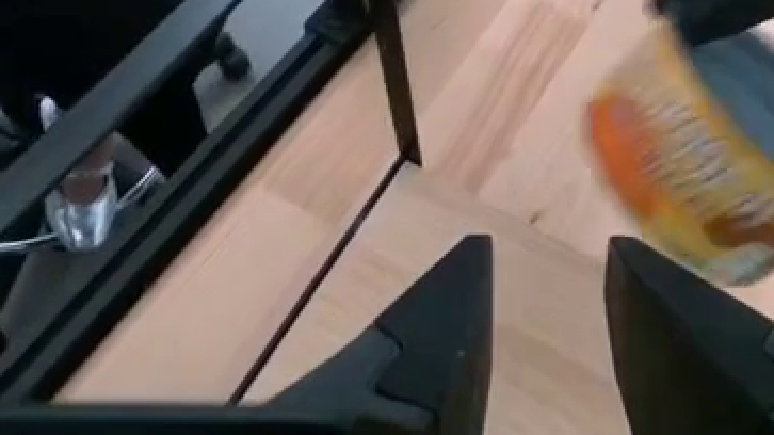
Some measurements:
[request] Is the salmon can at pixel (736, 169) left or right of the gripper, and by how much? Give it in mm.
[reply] Right: 40 millimeters
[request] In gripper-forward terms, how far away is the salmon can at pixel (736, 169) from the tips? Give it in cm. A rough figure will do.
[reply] 3 centimeters
